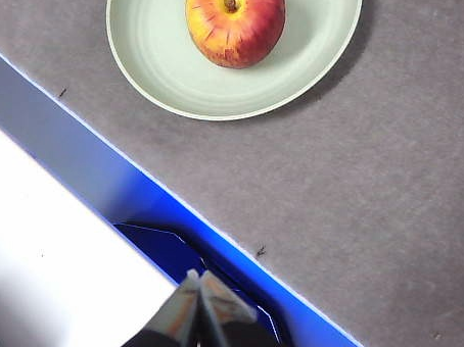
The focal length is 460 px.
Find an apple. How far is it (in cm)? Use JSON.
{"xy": [235, 10], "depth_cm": 31.8}
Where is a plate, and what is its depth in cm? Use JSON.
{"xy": [161, 51], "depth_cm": 39.4}
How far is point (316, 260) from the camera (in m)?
0.332
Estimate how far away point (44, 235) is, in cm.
37.7
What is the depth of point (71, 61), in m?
0.411
